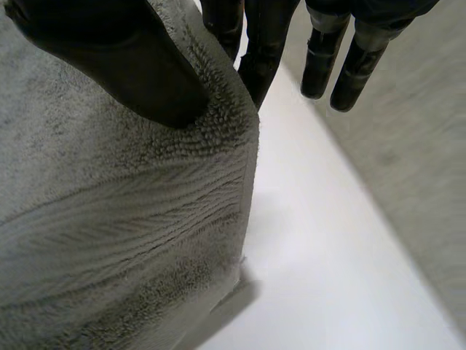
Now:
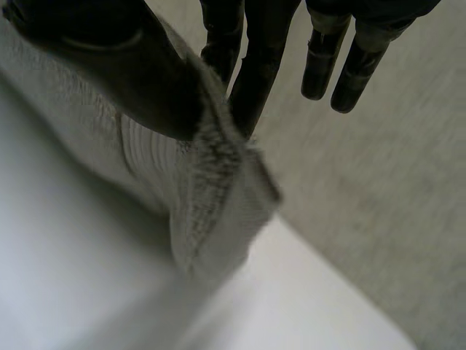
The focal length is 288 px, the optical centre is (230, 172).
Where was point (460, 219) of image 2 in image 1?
out of view
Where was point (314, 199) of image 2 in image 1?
[426, 200]
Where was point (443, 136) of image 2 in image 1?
out of view
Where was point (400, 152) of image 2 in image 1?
out of view
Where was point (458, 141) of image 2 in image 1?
out of view
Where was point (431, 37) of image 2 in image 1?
out of view
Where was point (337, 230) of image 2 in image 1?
[443, 243]
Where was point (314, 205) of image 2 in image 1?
[423, 206]
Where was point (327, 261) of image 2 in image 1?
[416, 272]
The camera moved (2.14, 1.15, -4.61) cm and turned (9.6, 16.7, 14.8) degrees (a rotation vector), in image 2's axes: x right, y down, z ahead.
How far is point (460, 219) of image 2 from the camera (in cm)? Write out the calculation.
In image 1: out of view, so can't triangulate
Depth by eye ≈ 52.9 cm
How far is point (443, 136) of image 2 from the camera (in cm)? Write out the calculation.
In image 1: out of view, so can't triangulate
Depth by eye ≈ 53.1 cm
